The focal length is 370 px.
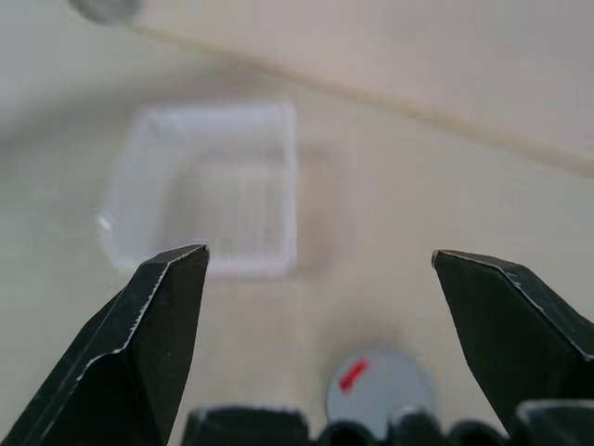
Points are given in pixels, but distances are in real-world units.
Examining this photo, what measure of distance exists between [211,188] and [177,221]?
1.34 inches

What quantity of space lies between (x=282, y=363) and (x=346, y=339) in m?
0.036

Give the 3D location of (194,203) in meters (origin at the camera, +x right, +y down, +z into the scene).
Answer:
(-0.067, -0.014, 0.251)

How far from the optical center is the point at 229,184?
10.24 inches

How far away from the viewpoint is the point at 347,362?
18.7 centimetres

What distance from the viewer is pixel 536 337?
0.065m

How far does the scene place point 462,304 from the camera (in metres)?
0.089

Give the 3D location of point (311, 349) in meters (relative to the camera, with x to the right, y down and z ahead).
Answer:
(0.010, 0.066, 0.192)

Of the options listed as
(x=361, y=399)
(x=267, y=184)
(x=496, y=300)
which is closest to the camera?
(x=496, y=300)

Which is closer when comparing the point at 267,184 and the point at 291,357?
the point at 291,357

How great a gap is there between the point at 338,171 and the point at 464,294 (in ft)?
0.599

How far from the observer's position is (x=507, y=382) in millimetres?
73

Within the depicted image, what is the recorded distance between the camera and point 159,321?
0.223 feet

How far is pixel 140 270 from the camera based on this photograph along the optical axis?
0.074 m

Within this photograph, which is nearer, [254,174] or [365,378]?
[365,378]

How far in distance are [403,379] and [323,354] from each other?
0.041 meters

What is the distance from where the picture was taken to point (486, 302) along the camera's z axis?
79 millimetres

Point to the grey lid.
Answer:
[380, 400]
